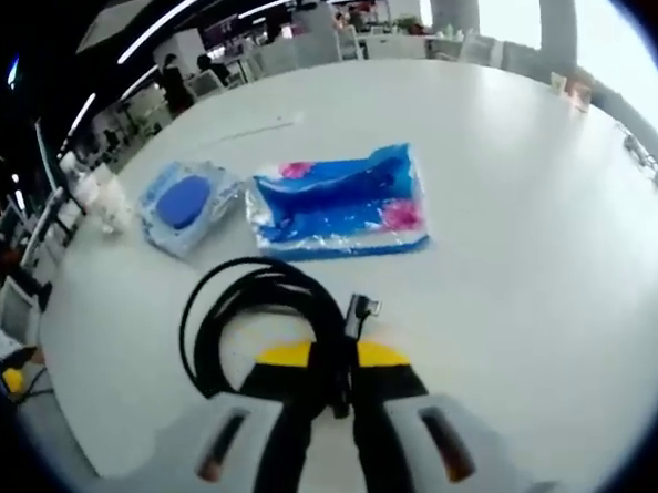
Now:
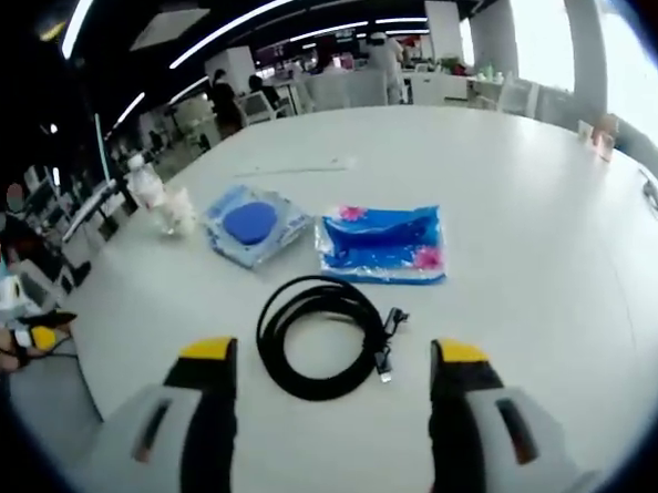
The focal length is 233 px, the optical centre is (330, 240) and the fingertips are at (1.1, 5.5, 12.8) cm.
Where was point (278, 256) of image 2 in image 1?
[210, 237]
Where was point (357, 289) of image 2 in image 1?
[301, 271]
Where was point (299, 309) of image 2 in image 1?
[231, 306]
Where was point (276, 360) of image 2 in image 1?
[207, 376]
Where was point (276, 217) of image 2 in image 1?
[209, 190]
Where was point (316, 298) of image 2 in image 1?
[249, 289]
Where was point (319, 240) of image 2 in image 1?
[252, 209]
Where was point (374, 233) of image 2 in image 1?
[323, 188]
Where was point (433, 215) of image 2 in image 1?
[403, 156]
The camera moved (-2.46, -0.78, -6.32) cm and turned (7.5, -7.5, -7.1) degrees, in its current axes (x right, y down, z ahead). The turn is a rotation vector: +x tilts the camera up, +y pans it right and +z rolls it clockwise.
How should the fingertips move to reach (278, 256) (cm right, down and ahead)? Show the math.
Same point in image 1: (210, 237)
Lens distortion: too large to triangulate
Estimated depth ≈ 28.3 cm
Right of the camera ≈ -6.5 cm
Down from the camera ≈ 2.0 cm
Offset = (right, down, depth) - fingertips = (-6.5, 2.0, 28.3) - (1.1, 5.5, 12.8) = (-7.6, -3.5, 15.5) cm
Between the fingers? no
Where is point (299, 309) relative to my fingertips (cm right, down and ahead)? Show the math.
Same point in image 1: (231, 306)
Lens distortion: too large to triangulate
Estimated depth ≈ 20.6 cm
Right of the camera ≈ -2.8 cm
Down from the camera ≈ 6.4 cm
Offset = (right, down, depth) - fingertips = (-2.8, 6.4, 20.6) - (1.1, 5.5, 12.8) = (-3.9, 0.9, 7.8) cm
Between the fingers? no
